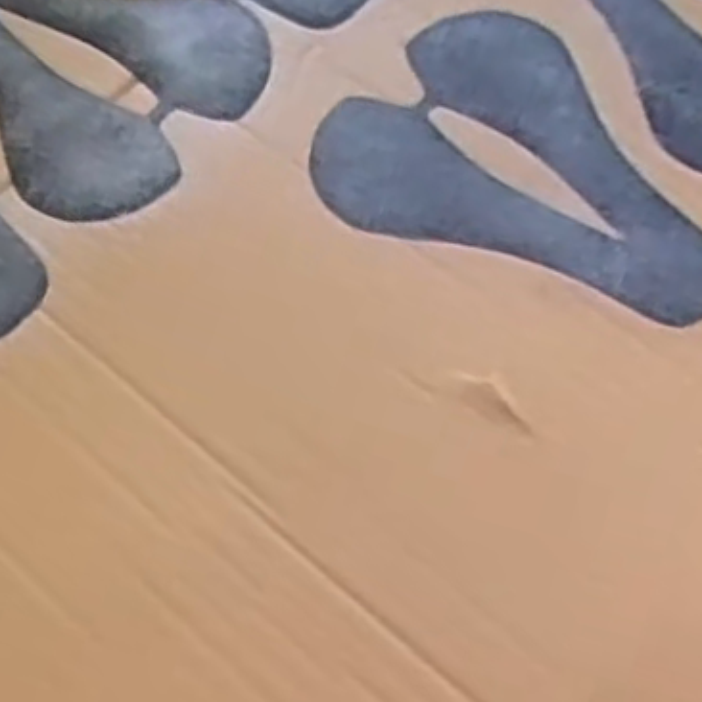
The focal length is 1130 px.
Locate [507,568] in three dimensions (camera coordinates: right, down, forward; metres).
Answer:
(0.078, 0.111, 0.589)

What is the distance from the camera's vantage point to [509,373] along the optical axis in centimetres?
63.1

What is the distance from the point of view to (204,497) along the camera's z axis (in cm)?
59.3

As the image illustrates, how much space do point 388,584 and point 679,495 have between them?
15.8 cm

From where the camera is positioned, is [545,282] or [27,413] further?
[545,282]

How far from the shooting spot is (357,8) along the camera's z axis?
0.756 metres

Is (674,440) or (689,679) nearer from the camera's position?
(689,679)

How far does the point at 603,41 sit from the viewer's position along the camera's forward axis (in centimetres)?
74.5

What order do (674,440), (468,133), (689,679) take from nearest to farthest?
(689,679) < (674,440) < (468,133)

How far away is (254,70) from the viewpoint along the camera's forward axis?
2.383ft

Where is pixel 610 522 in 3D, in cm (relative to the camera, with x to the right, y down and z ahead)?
(13.2, 8.9, 60.3)

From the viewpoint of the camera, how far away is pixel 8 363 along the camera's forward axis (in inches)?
24.13

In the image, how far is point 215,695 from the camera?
1.780 feet

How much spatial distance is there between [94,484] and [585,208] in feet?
1.077

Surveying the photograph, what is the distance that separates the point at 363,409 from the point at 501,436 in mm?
74

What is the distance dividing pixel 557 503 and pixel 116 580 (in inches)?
9.14

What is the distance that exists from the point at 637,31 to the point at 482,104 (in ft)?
0.369

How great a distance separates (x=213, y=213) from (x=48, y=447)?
0.173 meters

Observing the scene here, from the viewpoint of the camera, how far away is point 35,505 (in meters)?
0.580

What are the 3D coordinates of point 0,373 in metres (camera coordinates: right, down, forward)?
(-0.194, 0.012, 0.611)

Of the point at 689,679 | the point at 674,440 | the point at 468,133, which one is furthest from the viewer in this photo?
the point at 468,133

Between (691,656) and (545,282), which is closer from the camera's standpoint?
(691,656)

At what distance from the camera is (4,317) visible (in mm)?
621
